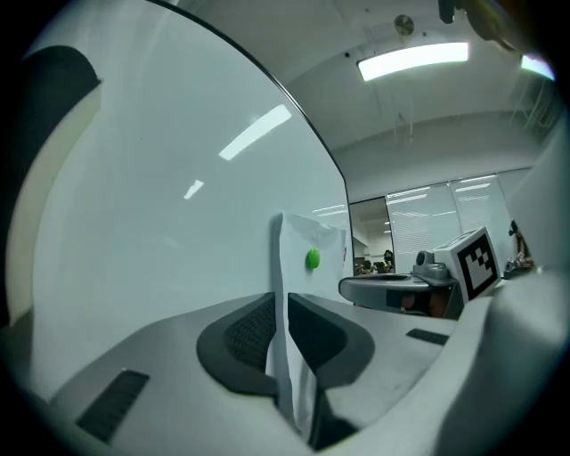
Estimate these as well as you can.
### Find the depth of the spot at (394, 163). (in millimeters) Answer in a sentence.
The camera sees the spot at (394, 163) at a depth of 1968 millimeters.

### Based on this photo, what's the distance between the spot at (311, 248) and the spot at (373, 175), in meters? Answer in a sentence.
The direct distance between the spot at (311, 248) and the spot at (373, 175) works out to 2.796 meters.

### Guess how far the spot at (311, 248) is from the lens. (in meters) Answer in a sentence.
The estimated depth of the spot at (311, 248) from the camera is 0.187 meters.

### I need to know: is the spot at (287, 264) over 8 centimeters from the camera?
yes

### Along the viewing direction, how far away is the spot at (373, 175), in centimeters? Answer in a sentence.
From the lens, the spot at (373, 175) is about 220.7 centimeters away.

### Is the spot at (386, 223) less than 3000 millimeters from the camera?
yes

